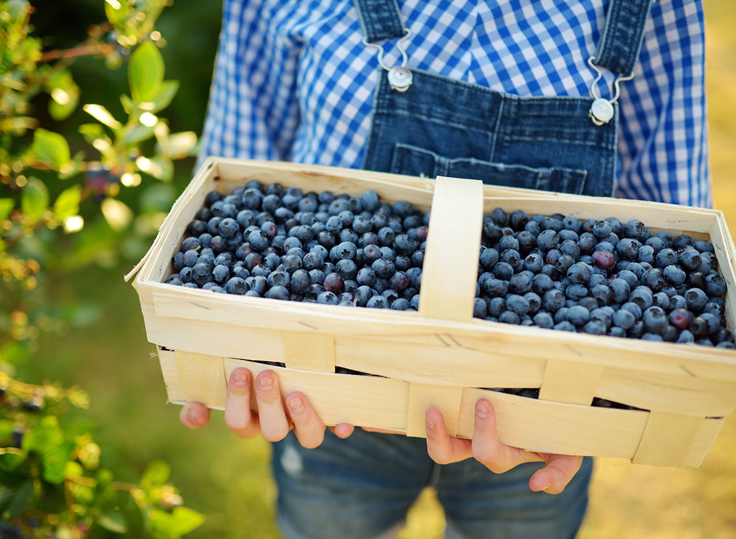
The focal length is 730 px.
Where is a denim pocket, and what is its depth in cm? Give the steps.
Location: (486, 170)
Opposite edges: (392, 158), (584, 183)
Apparent span = sqrt((584 - 392)^2 + (183 - 158)^2) = 194 px
True span: about 13.9 cm
Depth = focal length * true span / apparent span = 730 * 13.9 / 194 = 52.3 cm
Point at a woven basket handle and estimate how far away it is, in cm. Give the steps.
Location: (452, 249)
Opposite edges: (444, 319), (460, 179)
Apparent span = sqrt((460 - 444)^2 + (319 - 179)^2) = 141 px
True span: about 7.9 cm
Depth = focal length * true span / apparent span = 730 * 7.9 / 141 = 40.9 cm
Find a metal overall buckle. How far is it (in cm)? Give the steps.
Location: (600, 102)
Opposite edges: (595, 57), (600, 124)
Apparent span = sqrt((600 - 595)^2 + (124 - 57)^2) = 67 px
True span: about 4.7 cm
Depth = focal length * true span / apparent span = 730 * 4.7 / 67 = 51.2 cm
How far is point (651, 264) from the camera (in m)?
0.46
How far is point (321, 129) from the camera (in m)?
0.56
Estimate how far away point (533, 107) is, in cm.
50.8
